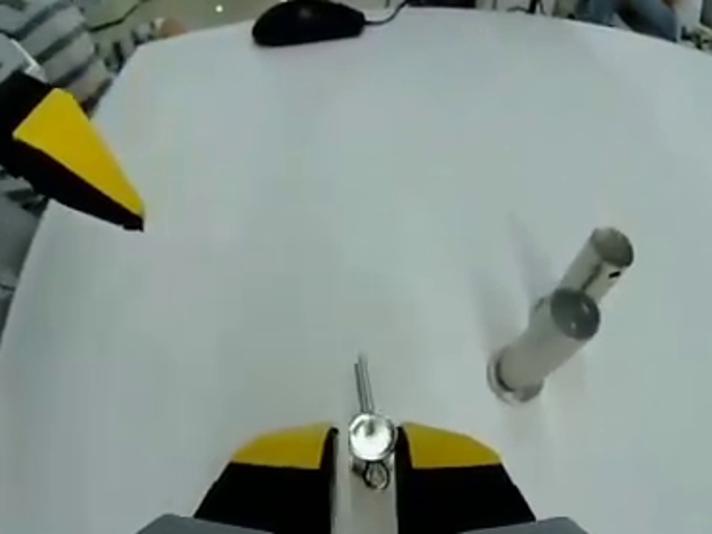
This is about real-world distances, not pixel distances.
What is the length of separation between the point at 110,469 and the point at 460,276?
0.631 ft

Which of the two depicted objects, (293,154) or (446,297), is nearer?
(446,297)

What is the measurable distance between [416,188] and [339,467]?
0.511 ft

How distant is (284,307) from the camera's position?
0.189 m

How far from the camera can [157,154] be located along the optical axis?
10.06 inches

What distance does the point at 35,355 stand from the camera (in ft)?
0.559

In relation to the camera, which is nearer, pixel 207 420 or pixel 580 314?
pixel 580 314

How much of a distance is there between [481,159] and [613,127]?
14.1 cm

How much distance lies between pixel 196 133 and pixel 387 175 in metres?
0.144

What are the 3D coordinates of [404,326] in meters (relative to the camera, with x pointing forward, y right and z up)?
(0.183, 0.022, -0.027)

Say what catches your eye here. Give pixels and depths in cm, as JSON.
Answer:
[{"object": "gripped metal pin", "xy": [372, 443], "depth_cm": 10.5}, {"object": "cotter pin", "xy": [362, 385], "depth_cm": 16.6}]

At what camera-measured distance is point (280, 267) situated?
202 mm

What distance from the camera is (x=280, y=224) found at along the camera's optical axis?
217mm

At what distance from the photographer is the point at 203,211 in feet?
0.734

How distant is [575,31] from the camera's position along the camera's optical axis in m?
0.380

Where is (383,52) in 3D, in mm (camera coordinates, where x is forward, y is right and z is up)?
(325, 25, 190)

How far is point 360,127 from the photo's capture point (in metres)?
0.263

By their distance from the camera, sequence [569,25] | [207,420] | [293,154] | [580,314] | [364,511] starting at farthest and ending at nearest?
[569,25]
[293,154]
[207,420]
[364,511]
[580,314]
